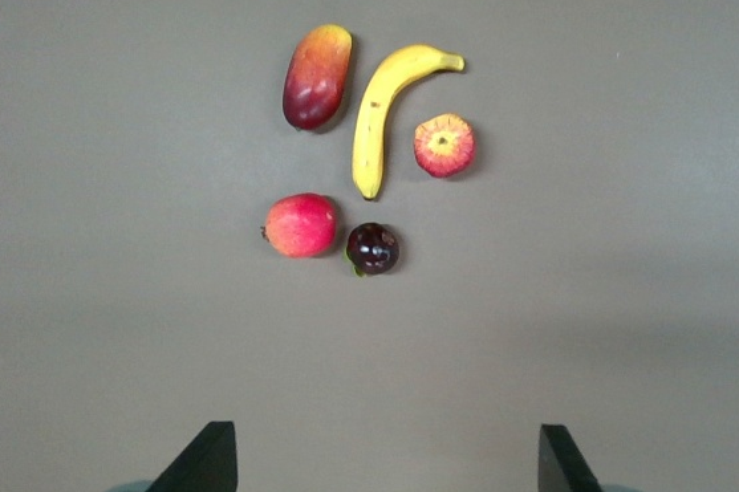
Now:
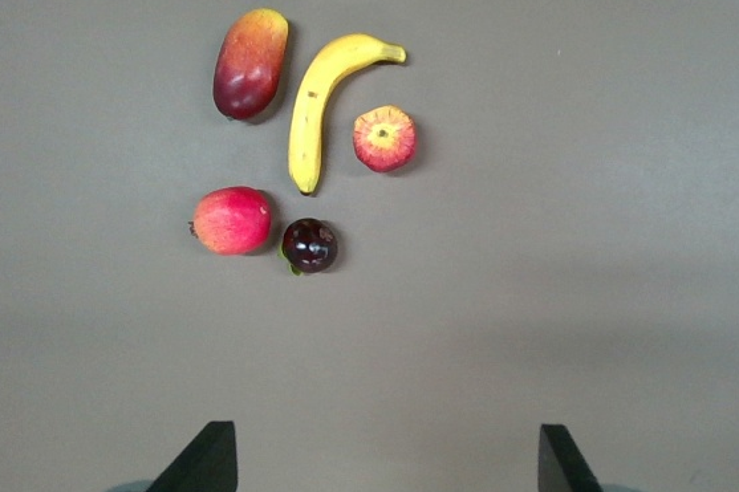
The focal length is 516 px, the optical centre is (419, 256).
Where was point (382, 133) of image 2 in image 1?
[442, 140]
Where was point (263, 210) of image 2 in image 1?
[329, 215]
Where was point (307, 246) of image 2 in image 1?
[370, 249]
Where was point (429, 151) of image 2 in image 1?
[487, 157]
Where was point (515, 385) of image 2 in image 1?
[573, 385]
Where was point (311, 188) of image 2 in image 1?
[373, 194]
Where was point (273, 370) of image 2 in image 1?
[338, 366]
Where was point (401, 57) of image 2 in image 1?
[459, 66]
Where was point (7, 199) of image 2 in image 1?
[102, 207]
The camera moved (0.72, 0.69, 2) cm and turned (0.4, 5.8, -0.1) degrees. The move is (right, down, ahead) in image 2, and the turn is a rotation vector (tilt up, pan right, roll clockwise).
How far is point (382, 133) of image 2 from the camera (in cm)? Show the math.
Same point in image 1: (442, 140)
Lens distortion: small
Corrected for the turn = (442, 140) rotated by (-0.4, -5.8, 0.1) degrees = (390, 144)
Parallax in y = 144 - 133 = 11 px
Pixels from centre = 144 - 256 = -112 px
Depth = (focal length * move down - pixels from centre * move ahead) / parallax = (516 * 0.69 - (-112) * 2) / 11 = (356.04 - (-224)) / 11 = 580.04 / 11 = 52.7 cm
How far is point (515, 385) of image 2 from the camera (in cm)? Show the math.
Same point in image 1: (573, 385)
Lens distortion: small
Corrected for the turn = (573, 385) rotated by (-0.4, -5.8, 0.1) degrees = (518, 386)
Parallax in x = 518 - 515 = 3 px, too small to triangulate
Estimated depth ~ 60.8 cm
